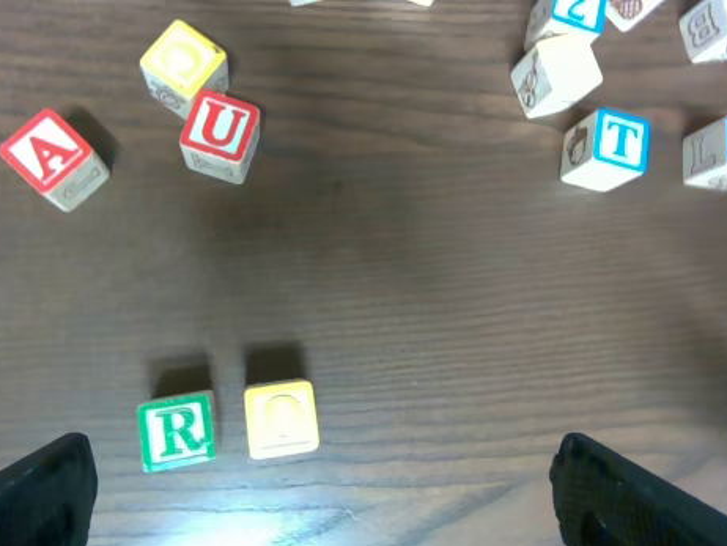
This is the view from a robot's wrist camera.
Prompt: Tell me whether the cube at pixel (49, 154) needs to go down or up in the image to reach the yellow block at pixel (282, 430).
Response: down

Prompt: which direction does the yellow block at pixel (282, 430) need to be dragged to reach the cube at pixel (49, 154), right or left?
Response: left

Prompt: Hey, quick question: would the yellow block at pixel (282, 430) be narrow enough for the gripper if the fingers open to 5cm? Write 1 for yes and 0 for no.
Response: 1

